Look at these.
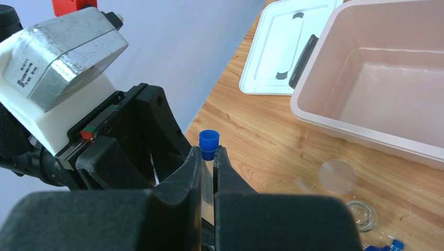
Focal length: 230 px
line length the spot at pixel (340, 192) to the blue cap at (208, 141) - 35.8 centimetres
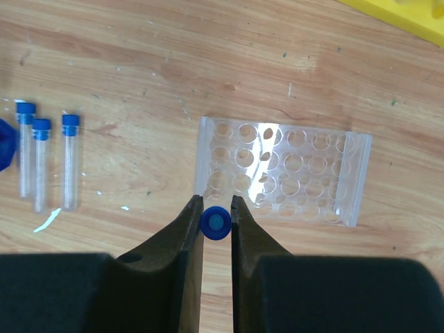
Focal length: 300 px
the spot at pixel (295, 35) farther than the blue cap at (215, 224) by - 12.1 centimetres
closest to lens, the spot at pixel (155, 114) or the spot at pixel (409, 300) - The spot at pixel (409, 300)
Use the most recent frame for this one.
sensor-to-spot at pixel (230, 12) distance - 23.9 centimetres
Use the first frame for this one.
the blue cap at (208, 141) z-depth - 13.6 centimetres
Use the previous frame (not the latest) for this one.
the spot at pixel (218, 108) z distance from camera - 64.4 centimetres
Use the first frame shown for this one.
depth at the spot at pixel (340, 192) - 39.5 centimetres
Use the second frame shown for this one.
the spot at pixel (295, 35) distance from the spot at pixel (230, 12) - 5.6 centimetres
